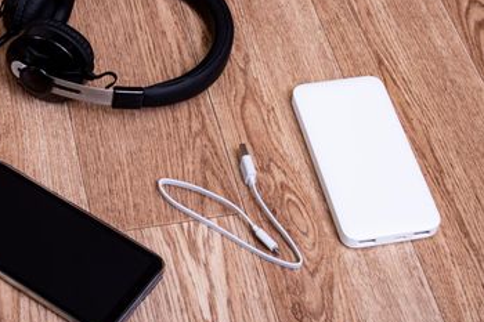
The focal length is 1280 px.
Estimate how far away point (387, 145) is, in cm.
85.6
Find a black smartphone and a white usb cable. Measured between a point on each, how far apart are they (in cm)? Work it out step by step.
Black smartphone: pixel (50, 248), depth ≈ 80.8 cm
White usb cable: pixel (256, 230), depth ≈ 82.4 cm
Difference across the image ≈ 13.2 cm
Depth difference = 82.4 - 80.8 = 1.6 cm
Straight-line distance = √(difference across the image² + depth difference²) = √(13.2² + 1.6²) = 13.3 cm
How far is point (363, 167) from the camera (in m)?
0.845
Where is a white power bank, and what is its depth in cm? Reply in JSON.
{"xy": [364, 162], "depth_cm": 84.7}
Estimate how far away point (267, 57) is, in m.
0.906
